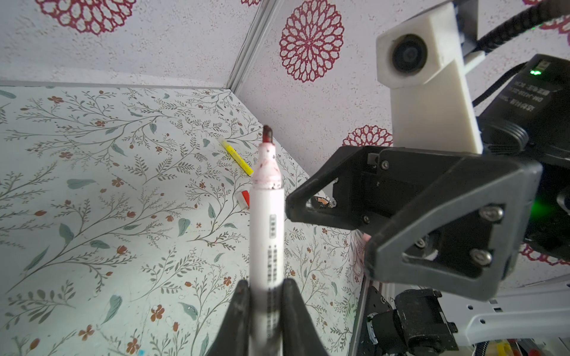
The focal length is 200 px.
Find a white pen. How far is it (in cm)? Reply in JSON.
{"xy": [266, 216], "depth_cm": 8.2}
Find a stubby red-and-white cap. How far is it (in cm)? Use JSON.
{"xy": [243, 199], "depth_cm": 45.6}
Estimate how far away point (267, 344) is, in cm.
5.8
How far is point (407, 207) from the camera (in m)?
0.090
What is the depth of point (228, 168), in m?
0.494
